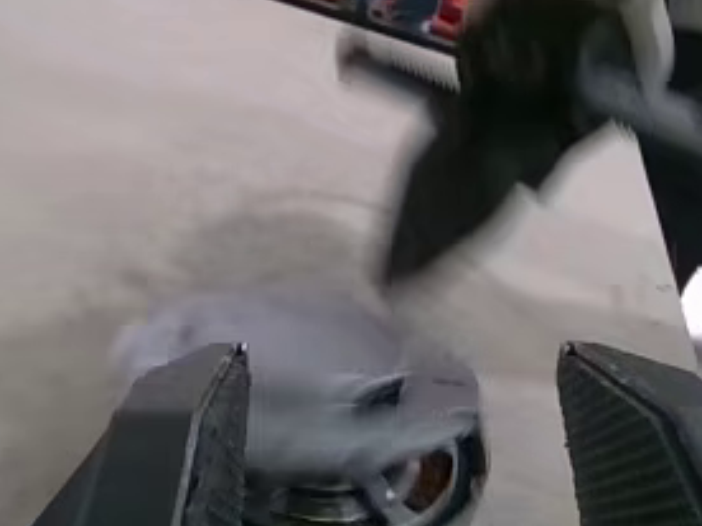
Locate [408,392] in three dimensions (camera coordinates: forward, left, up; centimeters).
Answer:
(25.5, -1.5, -3.3)

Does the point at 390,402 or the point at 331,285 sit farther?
the point at 331,285

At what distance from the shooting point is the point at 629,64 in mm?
293

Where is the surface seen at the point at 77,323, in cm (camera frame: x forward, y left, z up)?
(31.6, 8.6, -2.0)

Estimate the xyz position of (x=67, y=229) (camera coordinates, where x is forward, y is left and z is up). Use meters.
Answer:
(0.363, 0.103, 0.012)

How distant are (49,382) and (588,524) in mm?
219

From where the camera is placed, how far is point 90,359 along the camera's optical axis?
302 millimetres

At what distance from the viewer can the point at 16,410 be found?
0.896 feet

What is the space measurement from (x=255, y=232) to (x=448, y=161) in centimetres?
11.6

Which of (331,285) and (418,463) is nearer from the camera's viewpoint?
(418,463)

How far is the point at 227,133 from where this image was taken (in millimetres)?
467

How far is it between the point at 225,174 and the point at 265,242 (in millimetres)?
55

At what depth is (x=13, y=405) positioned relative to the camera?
27.5 cm

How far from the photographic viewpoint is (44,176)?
0.391 m

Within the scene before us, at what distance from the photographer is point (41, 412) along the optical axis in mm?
275

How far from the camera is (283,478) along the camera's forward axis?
0.226m

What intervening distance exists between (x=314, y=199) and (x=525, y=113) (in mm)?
152

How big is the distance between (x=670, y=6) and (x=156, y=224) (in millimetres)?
196

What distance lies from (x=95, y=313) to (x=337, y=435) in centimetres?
12.1

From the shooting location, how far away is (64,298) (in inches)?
12.81
